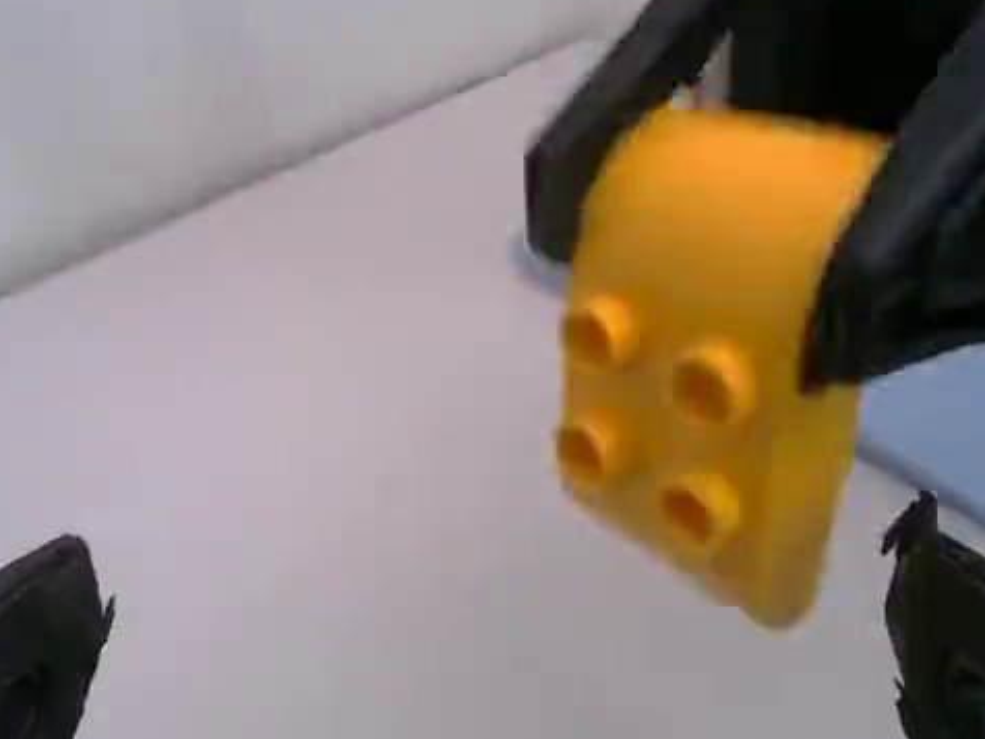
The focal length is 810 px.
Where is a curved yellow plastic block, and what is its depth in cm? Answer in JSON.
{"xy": [692, 439], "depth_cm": 8.8}
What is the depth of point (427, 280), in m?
0.539
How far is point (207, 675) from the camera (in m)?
0.314
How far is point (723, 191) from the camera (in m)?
0.086
